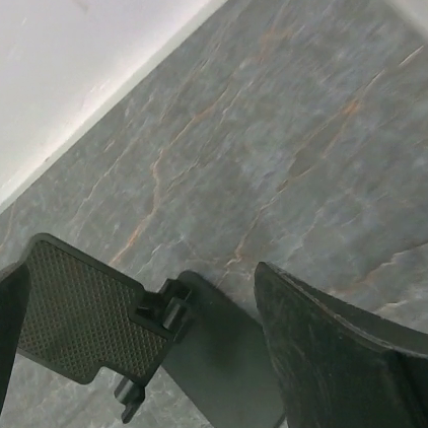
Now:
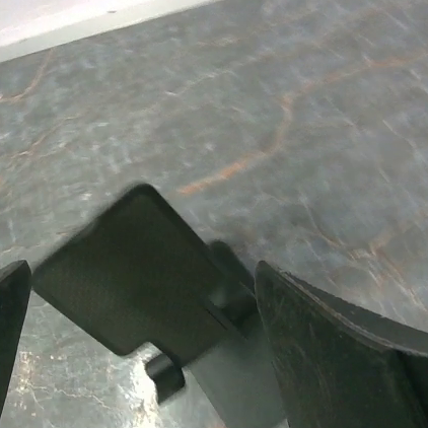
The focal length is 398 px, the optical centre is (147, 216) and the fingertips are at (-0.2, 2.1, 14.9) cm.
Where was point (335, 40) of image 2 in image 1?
[169, 112]
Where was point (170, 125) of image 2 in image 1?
[90, 222]
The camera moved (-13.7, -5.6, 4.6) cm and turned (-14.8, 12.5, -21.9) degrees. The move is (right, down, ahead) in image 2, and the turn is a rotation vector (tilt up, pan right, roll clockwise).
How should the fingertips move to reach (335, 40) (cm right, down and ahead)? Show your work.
In image 1: (169, 112)
Lens distortion: small
Corrected for the turn = (169, 112) rotated by (14.8, -12.5, 21.9) degrees = (144, -6)
Shift in x = 144 − 335 = -191 px
Pixels from centre = 144 − 147 = -3 px
Depth = (focal length × move right − pixels from centre × move ahead) ÷ shift = (398 × (-13.7) − (-3) × 4.6) ÷ (-191) = (-5452.6 − (-13.8)) ÷ (-191) = -5438.8 ÷ (-191) = 28.5 cm
Right of the camera ≈ 13.6 cm
Down from the camera ≈ -12.8 cm
From the fingertips = (right, down, depth) − fingertips = (13.6, -12.8, 28.5) − (-0.2, 2.1, 14.9) = (13.8, -14.9, 13.6) cm
Between the fingers? no
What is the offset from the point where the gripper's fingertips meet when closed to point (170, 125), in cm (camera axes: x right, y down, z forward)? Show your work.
In image 1: (90, 222)
Lens distortion: small
Corrected for the turn = (90, 222) rotated by (14.8, -12.5, 21.9) degrees = (18, 75)
Shift in x = 18 − 170 = -152 px
Pixels from centre = 18 − 147 = -129 px
Depth = (focal length × move right − pixels from centre × move ahead) ÷ shift = (398 × (-13.7) − (-129) × 4.6) ÷ (-152) = (-5452.6 − (-593.4)) ÷ (-152) = -4859.2 ÷ (-152) = 32.0 cm
Right of the camera = (x − centre x) × depth ÷ focal length = (170 − 147) × 32.0 ÷ 398 = 1.8 cm
Down from the camera = (y − centre y) × depth ÷ focal length = (125 − 216) × 32.0 ÷ 398 = -7.3 cm
From the fingertips = (right, down, depth) − fingertips = (1.8, -7.3, 32.0) − (-0.2, 2.1, 14.9) = (2.0, -9.4, 17.1) cm
Between the fingers? no
